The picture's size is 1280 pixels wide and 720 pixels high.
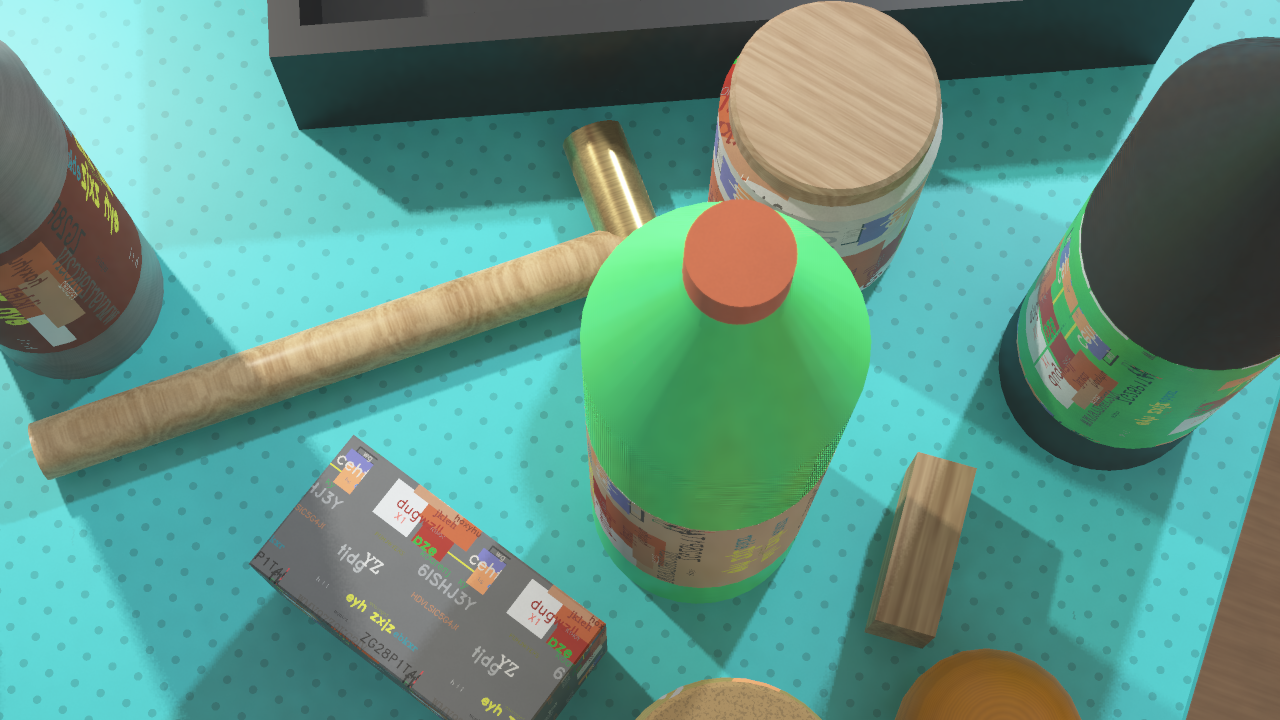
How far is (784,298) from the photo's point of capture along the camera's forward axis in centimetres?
52.5

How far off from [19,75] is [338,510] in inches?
7.71

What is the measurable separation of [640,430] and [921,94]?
218 mm

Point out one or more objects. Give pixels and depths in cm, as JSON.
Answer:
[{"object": "bottle", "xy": [716, 393], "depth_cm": 55.2}, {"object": "jar", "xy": [831, 128], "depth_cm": 72.1}]

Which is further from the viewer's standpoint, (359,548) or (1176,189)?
(359,548)

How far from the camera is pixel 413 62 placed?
80.2 cm

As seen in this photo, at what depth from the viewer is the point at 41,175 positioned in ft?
2.192

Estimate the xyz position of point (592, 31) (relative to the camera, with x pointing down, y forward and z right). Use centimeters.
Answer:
(-13.3, 79.0, -1.9)

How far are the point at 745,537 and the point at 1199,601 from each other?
238 millimetres

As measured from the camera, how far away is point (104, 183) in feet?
2.467

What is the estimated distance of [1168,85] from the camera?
61.0cm

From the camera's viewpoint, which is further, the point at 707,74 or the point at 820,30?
the point at 707,74

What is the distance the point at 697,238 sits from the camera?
516mm

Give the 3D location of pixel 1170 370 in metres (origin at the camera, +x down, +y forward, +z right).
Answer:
(0.004, 0.678, 0.184)

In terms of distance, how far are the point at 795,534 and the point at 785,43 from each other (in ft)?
0.614

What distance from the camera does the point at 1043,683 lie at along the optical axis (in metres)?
0.737

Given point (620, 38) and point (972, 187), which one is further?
point (972, 187)

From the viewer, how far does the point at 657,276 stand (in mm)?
552
